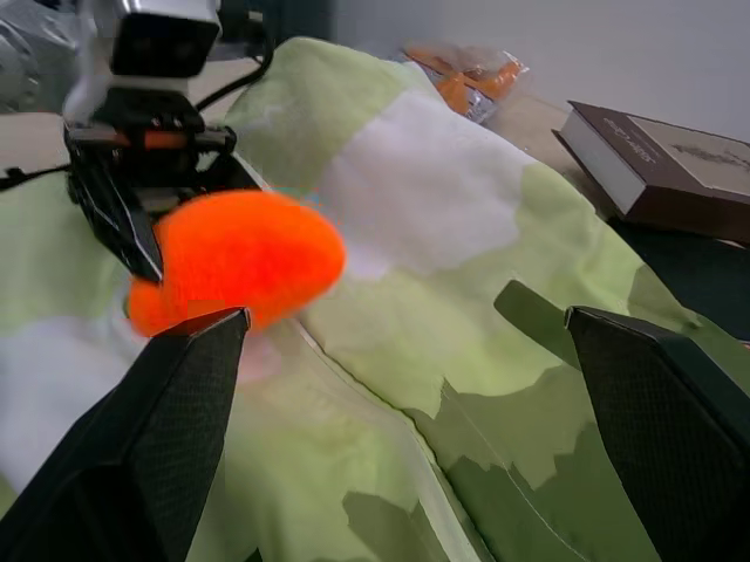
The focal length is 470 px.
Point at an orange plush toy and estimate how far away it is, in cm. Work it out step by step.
Location: (259, 252)
Opposite edges: (165, 264), (345, 256)
Size in the image = sqrt((345 - 165)^2 + (264 - 256)^2) = 180 px
Real size ≈ 7.0 cm
Depth = focal length * real size / size in the image = 470 * 7.0 / 180 = 18.3 cm
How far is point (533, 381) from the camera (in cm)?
24.3
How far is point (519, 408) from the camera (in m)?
0.224
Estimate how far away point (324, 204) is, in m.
0.282
